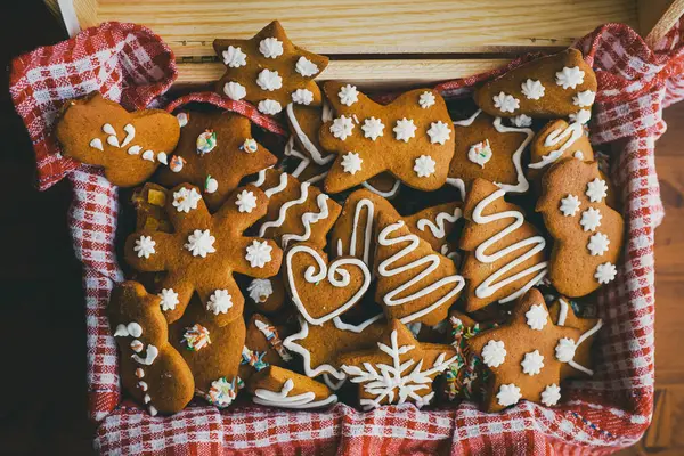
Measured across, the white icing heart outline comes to 4 centimetres.
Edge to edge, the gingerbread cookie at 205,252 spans 7 centimetres.
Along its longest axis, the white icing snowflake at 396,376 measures 6 centimetres.
